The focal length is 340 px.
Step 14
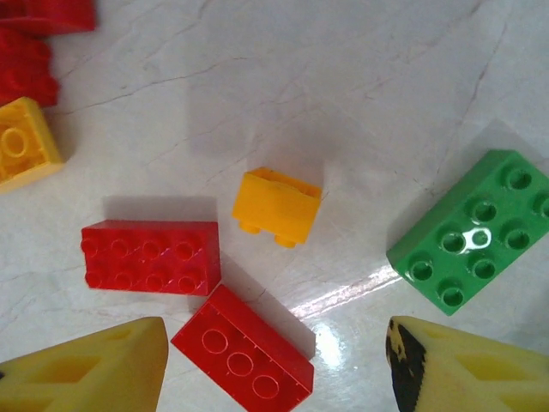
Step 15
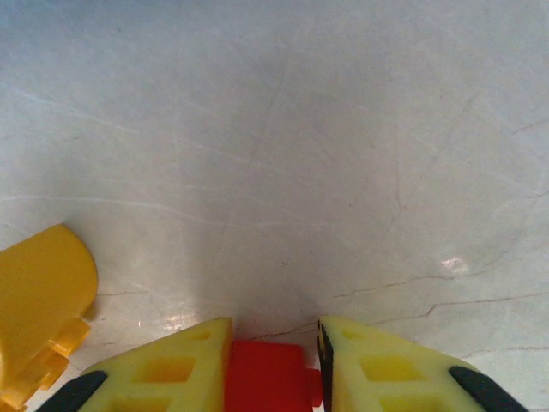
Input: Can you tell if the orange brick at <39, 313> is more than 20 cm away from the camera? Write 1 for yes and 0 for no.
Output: 0
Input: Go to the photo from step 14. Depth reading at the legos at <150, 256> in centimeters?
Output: I'd estimate 16 cm.
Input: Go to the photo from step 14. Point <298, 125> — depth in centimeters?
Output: Roughly 15 cm from the viewpoint.
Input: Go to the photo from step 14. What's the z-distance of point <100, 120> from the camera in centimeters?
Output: Its depth is about 17 cm.
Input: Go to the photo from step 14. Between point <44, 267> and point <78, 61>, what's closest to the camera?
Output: Closer: point <78, 61>
